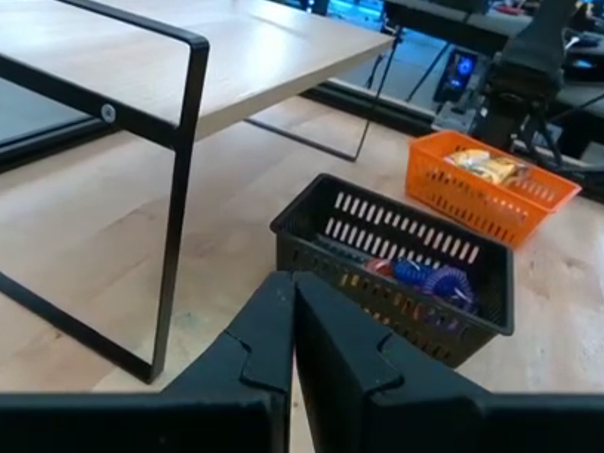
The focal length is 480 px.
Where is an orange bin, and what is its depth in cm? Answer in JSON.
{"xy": [502, 209], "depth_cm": 47.1}
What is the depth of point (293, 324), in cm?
8.2
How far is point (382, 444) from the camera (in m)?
0.06
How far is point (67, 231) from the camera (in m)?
0.37
